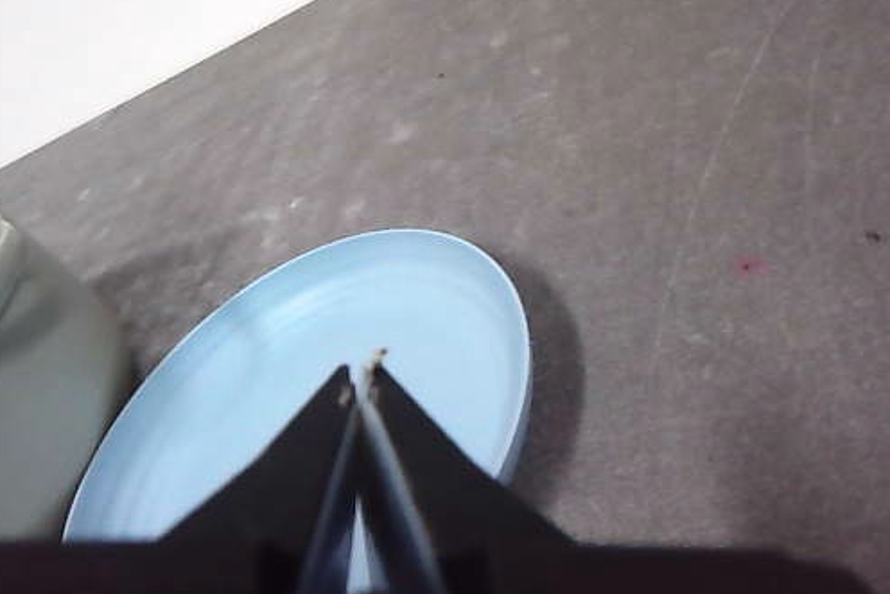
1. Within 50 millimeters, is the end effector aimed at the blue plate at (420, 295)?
Nope.
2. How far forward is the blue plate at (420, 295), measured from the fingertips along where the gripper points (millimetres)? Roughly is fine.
194 millimeters or so.
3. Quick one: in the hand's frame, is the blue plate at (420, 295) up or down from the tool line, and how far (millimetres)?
You'd move 78 millimeters down.
